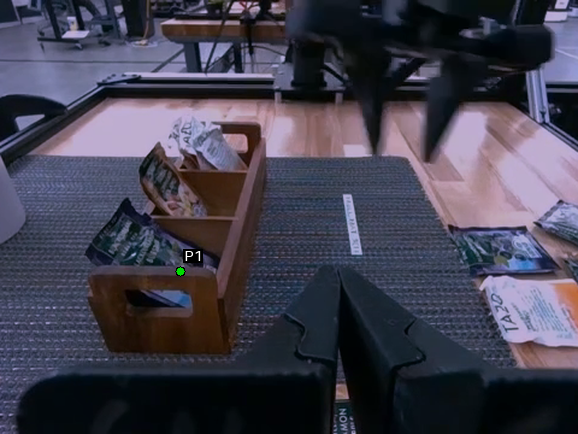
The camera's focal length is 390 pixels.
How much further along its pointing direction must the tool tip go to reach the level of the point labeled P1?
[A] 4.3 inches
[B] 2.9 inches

A

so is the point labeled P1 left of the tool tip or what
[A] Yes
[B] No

A

